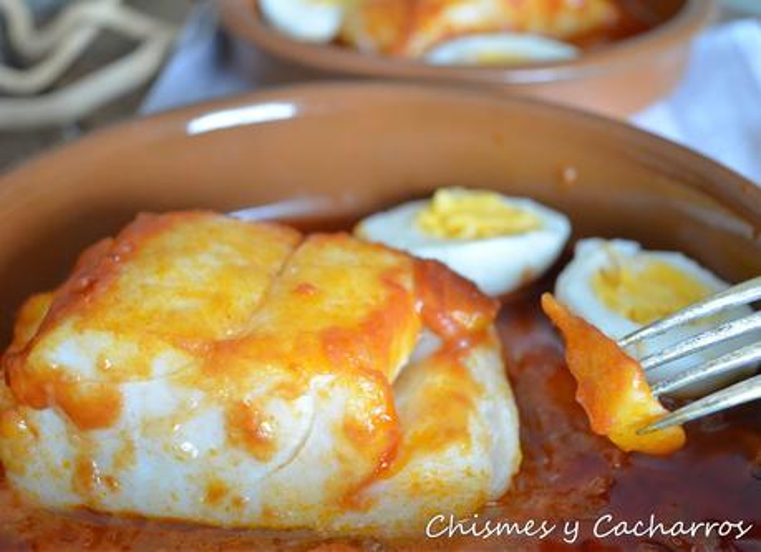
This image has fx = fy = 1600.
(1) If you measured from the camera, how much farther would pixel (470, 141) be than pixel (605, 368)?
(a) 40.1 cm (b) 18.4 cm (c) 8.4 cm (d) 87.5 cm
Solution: c
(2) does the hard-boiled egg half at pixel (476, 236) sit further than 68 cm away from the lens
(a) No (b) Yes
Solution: a
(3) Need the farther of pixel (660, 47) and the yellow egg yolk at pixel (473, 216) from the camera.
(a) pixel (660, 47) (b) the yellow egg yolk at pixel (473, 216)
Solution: a
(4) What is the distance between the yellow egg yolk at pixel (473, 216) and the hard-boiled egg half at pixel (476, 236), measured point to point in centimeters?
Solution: 0.7 cm
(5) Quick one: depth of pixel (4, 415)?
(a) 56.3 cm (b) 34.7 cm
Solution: b
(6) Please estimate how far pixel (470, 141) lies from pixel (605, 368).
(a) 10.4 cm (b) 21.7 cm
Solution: a
